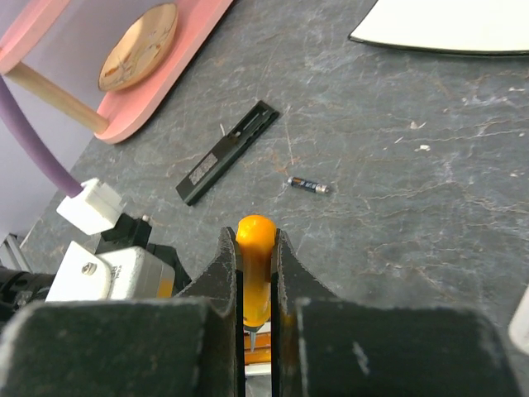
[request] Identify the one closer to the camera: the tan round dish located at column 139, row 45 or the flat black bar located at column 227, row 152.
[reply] The flat black bar
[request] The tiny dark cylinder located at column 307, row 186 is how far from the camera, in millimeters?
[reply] ~298 millimeters
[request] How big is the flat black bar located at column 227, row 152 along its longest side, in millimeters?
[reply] ~147 millimeters
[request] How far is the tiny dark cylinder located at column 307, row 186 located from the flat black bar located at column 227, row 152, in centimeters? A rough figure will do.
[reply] ~12 centimeters
